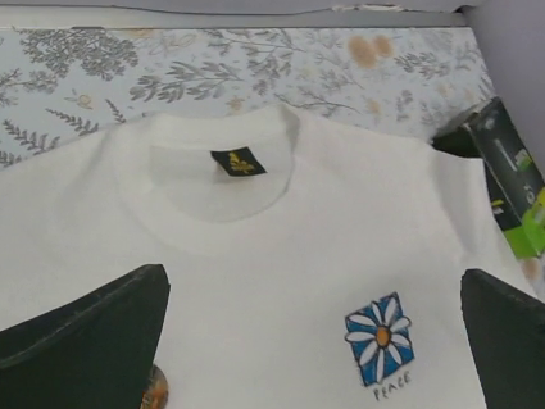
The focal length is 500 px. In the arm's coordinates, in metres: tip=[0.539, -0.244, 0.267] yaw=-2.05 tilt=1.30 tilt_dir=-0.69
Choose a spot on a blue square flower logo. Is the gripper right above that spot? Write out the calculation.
Blue square flower logo: at (376, 335)
Where the gripper would land: (91, 345)
Error right in the picture ≈ 0.255 m
Error up in the picture ≈ 0.026 m
Picture right, in the arm's axes = (cos(yaw), sin(yaw)) = (cos(-2.05), sin(-2.05)) = (-0.461, -0.887)
Picture up, in the arm's axes = (-sin(yaw), cos(yaw)) = (0.887, -0.461)
Move = error right × picture right + error up × picture up = 0.255 × (-0.461, -0.887) + 0.026 × (0.887, -0.461) = (-0.094, -0.238) m
New position = tip + move = (0.539, -0.244) + (-0.094, -0.238) = (0.445, -0.482) m
Distance to move = √((-0.094)² + (-0.238)²) = 0.256 m
Lined up (within 0.02 m)? 0.256 ≥ 0.02, so no
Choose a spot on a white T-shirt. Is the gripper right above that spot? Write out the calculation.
White T-shirt: at (314, 357)
Where the gripper would land: (91, 345)
Error right in the picture ≈ 0.182 m
Error up in the picture ≈ 0.002 m
Picture right, in the arm's axes = (cos(yaw), sin(yaw)) = (cos(-2.05), sin(-2.05)) = (-0.461, -0.887)
Picture up, in the arm's axes = (-sin(yaw), cos(yaw)) = (0.887, -0.461)
Move = error right × picture right + error up × picture up = 0.182 × (-0.461, -0.887) + 0.002 × (0.887, -0.461) = (-0.082, -0.162) m
New position = tip + move = (0.539, -0.244) + (-0.082, -0.162) = (0.457, -0.406) m
Distance to move = √((-0.082)² + (-0.162)²) = 0.182 m
Lined up (within 0.02 m)? 0.182 ≥ 0.02, so no
